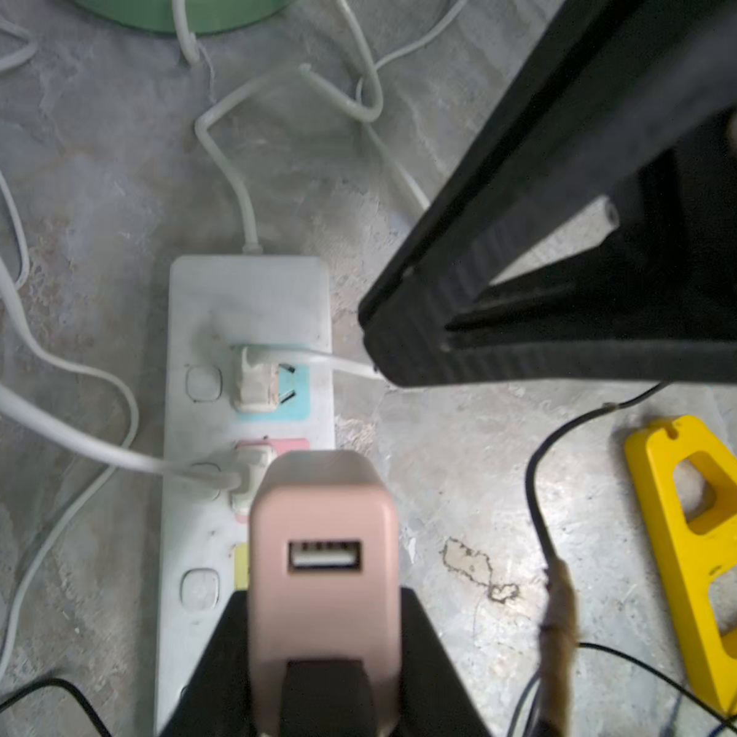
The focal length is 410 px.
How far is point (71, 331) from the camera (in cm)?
21.8
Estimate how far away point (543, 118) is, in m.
0.063
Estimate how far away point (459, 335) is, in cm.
8.8
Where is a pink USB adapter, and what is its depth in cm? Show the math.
Location: (324, 548)
Edges: (248, 593), (399, 593)
Span in pixels = 399 − 248 = 151 px
Actual span ≈ 2.5 cm
Distance = focal length × actual span / span in pixels = 410 × 2.5 / 151 = 6.8 cm
